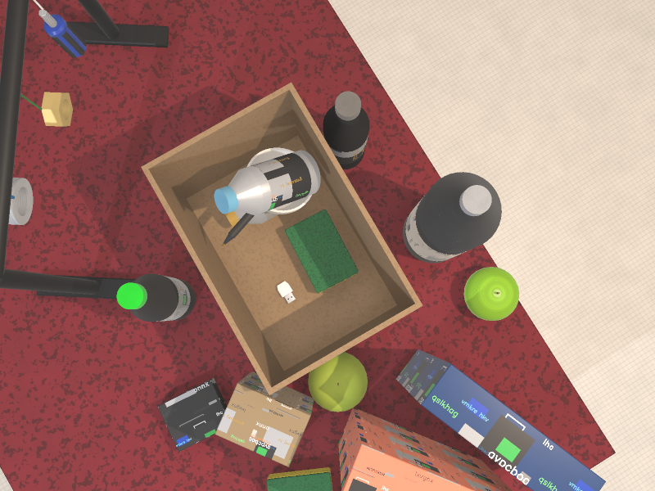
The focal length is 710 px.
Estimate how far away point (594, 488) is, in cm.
72.7
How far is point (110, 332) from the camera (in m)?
1.022
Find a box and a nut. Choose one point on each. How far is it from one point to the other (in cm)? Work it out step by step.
Box: at (194, 414), depth ≈ 98.3 cm
Nut: at (56, 109), depth ≈ 81.2 cm
Offset in the image plane ≈ 40.9 cm
Depth offset = 98.3 − 81.2 = 17.1 cm
Distance = √(offset in the image plane² + depth offset²) = √(40.9² + 17.1²) = 44.3 cm
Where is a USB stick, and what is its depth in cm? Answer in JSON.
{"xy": [286, 291], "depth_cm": 101.6}
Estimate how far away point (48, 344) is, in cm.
102.1
